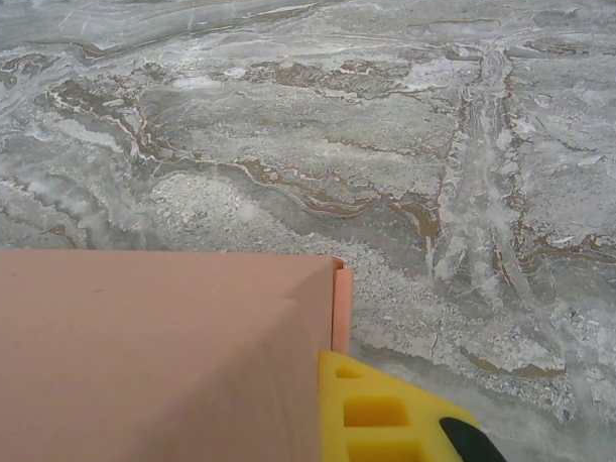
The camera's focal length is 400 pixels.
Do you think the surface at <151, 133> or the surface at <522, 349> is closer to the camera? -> the surface at <522, 349>
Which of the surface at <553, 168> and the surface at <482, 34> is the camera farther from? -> the surface at <482, 34>
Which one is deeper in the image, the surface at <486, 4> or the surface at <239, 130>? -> the surface at <486, 4>
